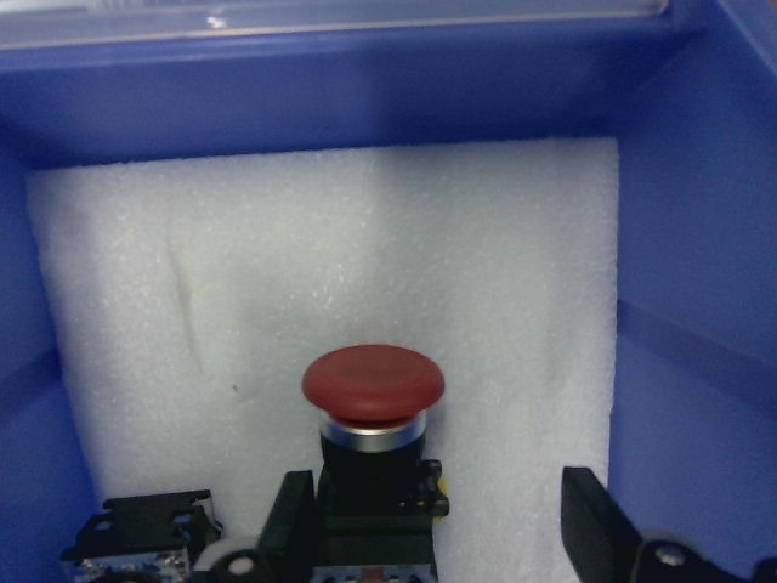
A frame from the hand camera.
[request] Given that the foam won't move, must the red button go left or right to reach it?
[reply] left
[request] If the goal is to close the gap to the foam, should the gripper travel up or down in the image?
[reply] up
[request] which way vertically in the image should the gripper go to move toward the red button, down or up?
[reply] up
